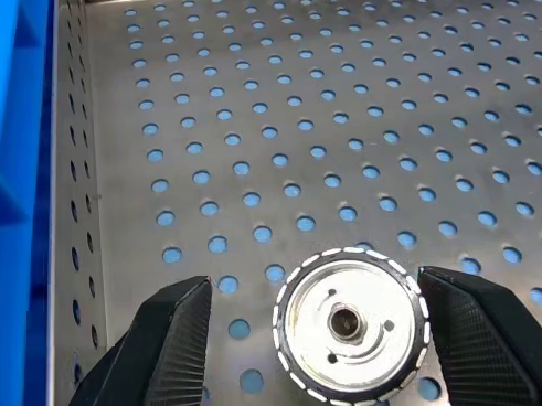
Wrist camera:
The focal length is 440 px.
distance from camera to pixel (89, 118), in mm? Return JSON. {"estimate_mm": 183}
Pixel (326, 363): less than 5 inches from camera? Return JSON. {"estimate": true}
